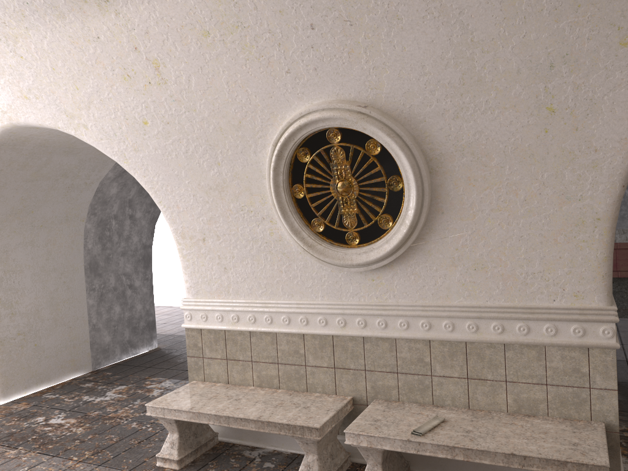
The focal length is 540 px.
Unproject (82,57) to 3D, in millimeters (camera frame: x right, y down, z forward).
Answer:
(-1720, -1319, 4041)

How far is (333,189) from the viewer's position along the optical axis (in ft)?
12.8

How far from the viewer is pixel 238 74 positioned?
12.2 feet

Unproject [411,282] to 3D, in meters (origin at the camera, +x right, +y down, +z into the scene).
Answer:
(0.69, 0.33, 3.86)

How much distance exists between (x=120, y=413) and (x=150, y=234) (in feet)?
10.8

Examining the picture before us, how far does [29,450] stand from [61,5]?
12.0 feet

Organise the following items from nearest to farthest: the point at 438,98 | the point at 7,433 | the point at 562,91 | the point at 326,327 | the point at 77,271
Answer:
the point at 562,91 → the point at 438,98 → the point at 326,327 → the point at 7,433 → the point at 77,271

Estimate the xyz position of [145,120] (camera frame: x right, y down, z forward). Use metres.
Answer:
(-1.32, -0.90, 4.27)

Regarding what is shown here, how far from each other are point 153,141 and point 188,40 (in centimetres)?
100

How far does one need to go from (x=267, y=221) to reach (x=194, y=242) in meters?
0.76

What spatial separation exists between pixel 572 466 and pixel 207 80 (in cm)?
330

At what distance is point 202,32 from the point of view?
11.8 ft

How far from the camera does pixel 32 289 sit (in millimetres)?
6437

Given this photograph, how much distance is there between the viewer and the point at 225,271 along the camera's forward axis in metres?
4.54

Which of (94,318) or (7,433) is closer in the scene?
(7,433)

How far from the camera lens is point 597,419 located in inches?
134

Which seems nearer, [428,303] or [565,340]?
[565,340]

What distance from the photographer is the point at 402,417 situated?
366cm

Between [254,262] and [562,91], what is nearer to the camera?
[562,91]

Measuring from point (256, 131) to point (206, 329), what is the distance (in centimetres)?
179

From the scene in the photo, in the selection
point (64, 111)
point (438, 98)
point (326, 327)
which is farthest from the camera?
point (64, 111)

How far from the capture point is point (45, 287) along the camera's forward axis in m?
6.60

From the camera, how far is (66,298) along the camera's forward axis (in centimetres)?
686
